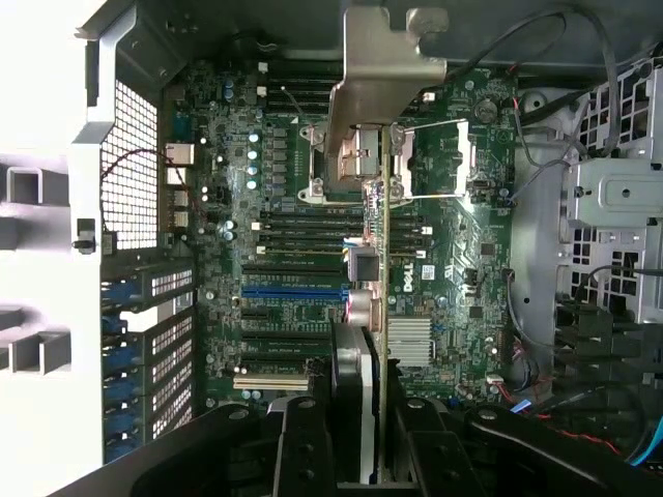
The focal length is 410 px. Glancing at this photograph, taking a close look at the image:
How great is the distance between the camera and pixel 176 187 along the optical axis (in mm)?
352

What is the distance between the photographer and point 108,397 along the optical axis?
0.25m

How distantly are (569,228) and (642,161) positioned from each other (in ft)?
0.34

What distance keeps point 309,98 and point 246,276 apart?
0.554ft

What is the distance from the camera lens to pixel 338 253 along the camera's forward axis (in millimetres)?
367

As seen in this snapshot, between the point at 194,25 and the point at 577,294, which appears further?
the point at 577,294

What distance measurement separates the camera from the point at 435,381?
1.238 ft

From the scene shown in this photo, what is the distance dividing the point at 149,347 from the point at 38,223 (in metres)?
0.21

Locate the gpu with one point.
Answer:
(384,311)

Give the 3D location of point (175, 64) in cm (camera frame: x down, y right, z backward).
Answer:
(-14.1, -11.6, -30.2)

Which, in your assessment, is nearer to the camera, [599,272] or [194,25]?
[194,25]

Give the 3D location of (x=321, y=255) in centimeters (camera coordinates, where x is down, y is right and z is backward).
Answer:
(0.1, -0.8, -36.8)

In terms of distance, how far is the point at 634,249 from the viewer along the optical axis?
307 mm

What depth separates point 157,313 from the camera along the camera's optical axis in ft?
0.94

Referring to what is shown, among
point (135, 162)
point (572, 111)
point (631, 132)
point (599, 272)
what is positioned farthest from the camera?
point (572, 111)

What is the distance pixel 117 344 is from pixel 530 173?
1.196ft

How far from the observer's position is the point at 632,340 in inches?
11.85

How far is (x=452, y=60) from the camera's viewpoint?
354 mm
